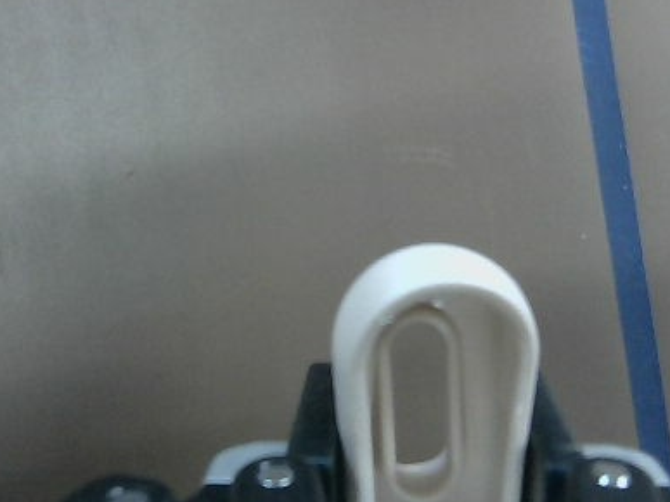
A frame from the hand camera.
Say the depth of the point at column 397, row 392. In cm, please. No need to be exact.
Looks like 22 cm.
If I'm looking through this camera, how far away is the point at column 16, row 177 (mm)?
Its depth is about 216 mm.
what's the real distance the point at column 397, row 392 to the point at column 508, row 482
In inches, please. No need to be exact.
The distance is about 3 in.
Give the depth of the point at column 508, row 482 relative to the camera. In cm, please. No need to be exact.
14 cm from the camera.
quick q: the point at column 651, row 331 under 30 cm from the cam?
Yes
